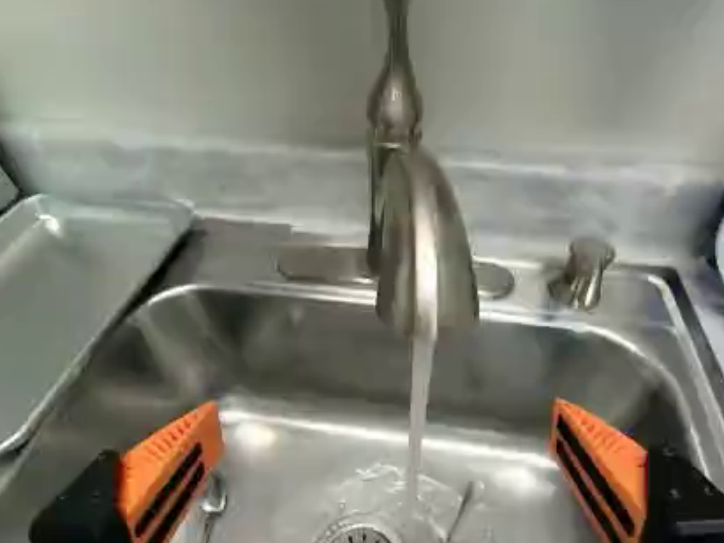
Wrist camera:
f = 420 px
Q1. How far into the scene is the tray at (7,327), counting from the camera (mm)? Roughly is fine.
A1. 436 mm.

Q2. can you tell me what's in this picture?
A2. a gripper with two orange fingers is over a metal sink with the tap running, a couple of utensils near the drain and a shallow metal tray off to the left.

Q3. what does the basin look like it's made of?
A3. it looks like stainless steel.

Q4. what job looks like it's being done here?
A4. washing utensils, by the look of it

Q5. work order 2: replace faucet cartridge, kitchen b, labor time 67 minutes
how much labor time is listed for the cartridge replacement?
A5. 67 minutes

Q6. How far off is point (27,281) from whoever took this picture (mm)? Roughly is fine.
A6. 486 mm.

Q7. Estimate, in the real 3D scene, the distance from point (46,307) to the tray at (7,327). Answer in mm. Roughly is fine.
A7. 37 mm.

